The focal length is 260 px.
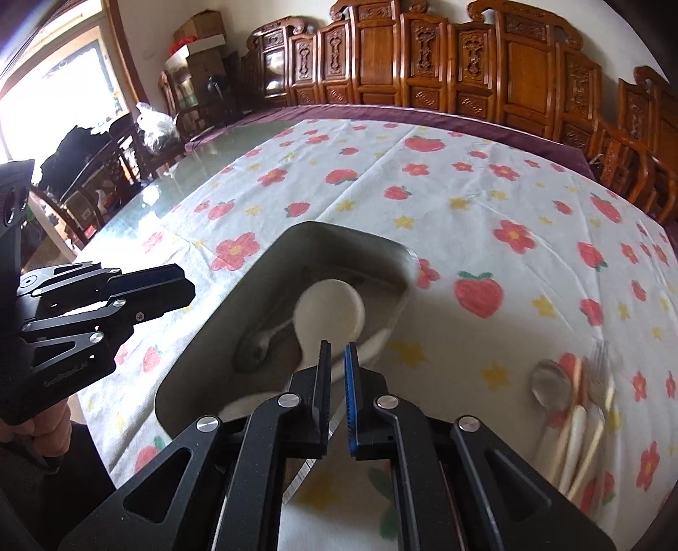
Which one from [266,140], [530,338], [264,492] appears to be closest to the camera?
[264,492]

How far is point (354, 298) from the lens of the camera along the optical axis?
0.202 m

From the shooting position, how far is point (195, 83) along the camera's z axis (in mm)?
1159

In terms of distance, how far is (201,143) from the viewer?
117.0cm

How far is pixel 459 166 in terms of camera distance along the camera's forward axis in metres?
0.360

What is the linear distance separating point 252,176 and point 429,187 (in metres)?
0.314

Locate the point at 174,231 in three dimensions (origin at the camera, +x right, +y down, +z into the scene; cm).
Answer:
(-27.8, -9.3, 37.8)

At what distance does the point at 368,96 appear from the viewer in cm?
104.9

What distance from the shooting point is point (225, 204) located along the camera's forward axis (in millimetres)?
393

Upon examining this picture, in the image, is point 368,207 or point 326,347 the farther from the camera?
point 368,207

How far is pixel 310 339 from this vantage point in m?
0.199

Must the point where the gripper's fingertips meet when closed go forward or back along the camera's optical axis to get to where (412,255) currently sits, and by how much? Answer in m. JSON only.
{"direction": "forward", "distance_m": 0.054}

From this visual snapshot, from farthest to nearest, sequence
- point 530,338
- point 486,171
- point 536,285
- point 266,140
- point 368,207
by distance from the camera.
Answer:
point 266,140, point 486,171, point 368,207, point 536,285, point 530,338

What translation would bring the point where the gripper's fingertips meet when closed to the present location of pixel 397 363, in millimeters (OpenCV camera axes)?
(45, 23, 63)

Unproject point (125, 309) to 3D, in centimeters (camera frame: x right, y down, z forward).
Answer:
(-10.6, 1.2, 9.9)

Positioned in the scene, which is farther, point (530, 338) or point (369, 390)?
point (530, 338)

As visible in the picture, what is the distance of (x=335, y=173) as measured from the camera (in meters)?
0.390

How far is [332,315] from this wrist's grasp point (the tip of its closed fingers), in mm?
74

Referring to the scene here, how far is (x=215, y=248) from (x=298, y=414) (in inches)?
11.99

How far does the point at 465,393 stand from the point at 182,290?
204 mm

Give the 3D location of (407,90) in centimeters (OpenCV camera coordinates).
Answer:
(32.5, -90.3, 92.5)

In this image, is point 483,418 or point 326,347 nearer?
point 326,347

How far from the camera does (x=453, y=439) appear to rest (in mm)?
62

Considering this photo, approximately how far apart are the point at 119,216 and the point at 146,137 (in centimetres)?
126.4

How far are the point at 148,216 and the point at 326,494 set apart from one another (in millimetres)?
605

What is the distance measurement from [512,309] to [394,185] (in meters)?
0.230

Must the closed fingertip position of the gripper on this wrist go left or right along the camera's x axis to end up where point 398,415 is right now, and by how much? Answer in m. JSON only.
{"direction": "right", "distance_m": 0.017}
